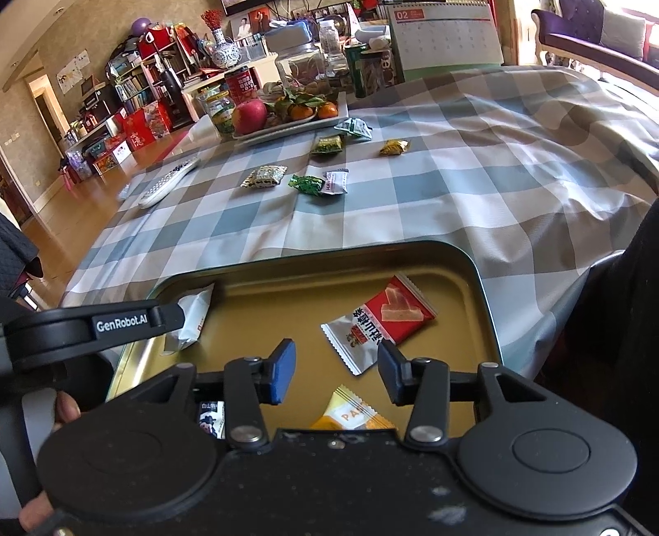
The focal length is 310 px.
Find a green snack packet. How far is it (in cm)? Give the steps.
Location: (325, 146)
Opposite edges: (314, 147), (342, 143)
Apparent size = √((342 - 314)² + (147 - 143)²) = 28 px
Real size ≈ 4.5 cm
Depth = focal length · real size / apparent size = 310 · 4.5 / 28 = 49.8 cm
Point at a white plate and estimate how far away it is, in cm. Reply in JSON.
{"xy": [303, 125], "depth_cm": 55.2}
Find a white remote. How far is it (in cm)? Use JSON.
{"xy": [168, 183], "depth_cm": 53.6}
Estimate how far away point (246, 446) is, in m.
0.052
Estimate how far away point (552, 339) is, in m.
0.186
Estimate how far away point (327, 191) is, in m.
0.378
